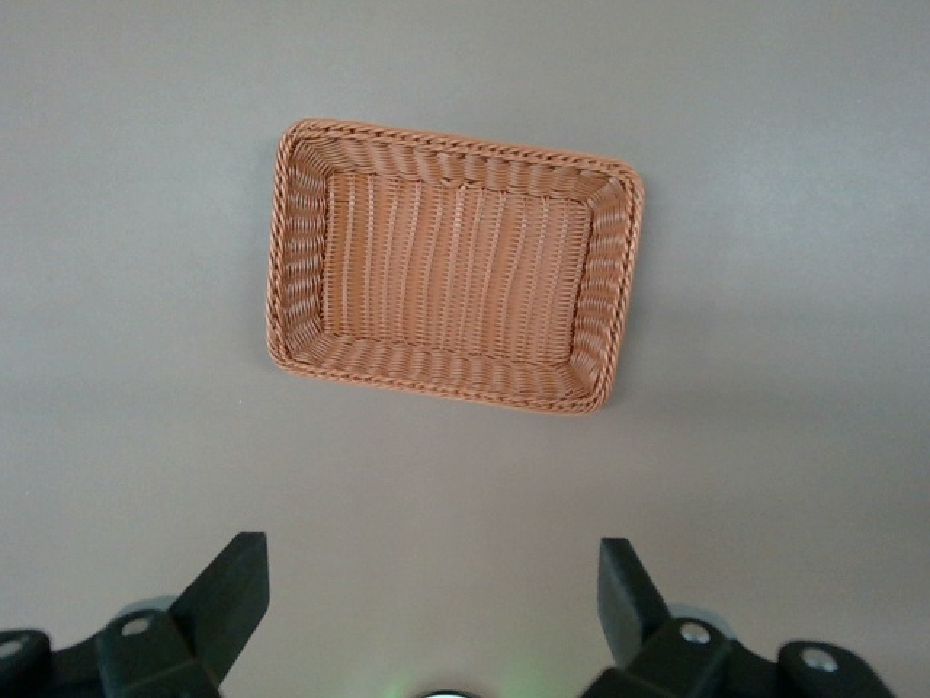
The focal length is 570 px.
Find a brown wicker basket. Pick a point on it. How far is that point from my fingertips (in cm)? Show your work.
Where the fingertips would meet: at (434, 568), depth ≈ 16.4 cm
Brown wicker basket: at (446, 265), depth ≈ 58.9 cm
Forward = object depth - fingertip depth = 58.9 - 16.4 = 42.5 cm
Right of the fingertips ≈ -1.3 cm
Down from the fingertips ≈ -15.6 cm
Total distance = √(forward² + right² + down²) = √(42.5² + (-1.3)² + (-15.6)²) = 45.3 cm
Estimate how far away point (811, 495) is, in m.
0.62
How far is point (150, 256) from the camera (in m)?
0.60
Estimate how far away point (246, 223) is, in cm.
59.3
